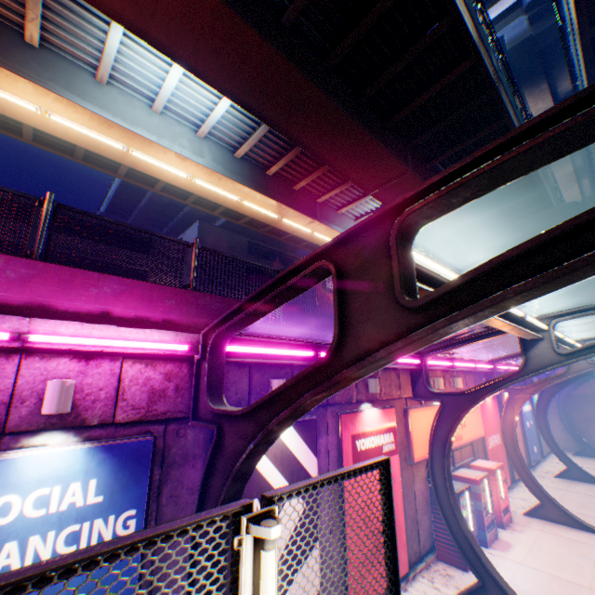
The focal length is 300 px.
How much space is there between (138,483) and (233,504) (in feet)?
13.4

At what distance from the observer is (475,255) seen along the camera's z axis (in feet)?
67.6

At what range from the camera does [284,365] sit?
22.7 feet

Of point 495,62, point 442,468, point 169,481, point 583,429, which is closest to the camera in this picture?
point 169,481

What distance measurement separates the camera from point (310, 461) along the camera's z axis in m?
6.75

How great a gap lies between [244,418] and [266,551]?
96.9 inches

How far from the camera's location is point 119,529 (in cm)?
420

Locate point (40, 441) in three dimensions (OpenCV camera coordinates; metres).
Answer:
(-3.40, 1.90, 3.93)

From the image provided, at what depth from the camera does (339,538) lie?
23.1ft

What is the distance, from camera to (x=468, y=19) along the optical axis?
9.17 m

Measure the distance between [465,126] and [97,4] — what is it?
13019 millimetres

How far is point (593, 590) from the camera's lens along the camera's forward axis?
25.8 ft

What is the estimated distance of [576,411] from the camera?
2289 cm

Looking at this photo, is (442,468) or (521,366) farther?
(442,468)

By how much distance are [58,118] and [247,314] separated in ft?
36.5

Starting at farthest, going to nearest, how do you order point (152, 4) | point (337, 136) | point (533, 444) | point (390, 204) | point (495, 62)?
point (533, 444), point (495, 62), point (337, 136), point (152, 4), point (390, 204)

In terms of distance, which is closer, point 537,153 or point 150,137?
point 537,153

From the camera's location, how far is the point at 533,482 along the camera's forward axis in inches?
481

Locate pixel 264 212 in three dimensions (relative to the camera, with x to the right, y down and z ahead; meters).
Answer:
(-1.70, -4.39, 15.34)

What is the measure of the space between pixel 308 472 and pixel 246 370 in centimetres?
274

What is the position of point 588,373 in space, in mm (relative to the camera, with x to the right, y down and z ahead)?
(16241, 4222, 16578)

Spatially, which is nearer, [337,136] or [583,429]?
[337,136]

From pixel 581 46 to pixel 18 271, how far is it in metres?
15.6
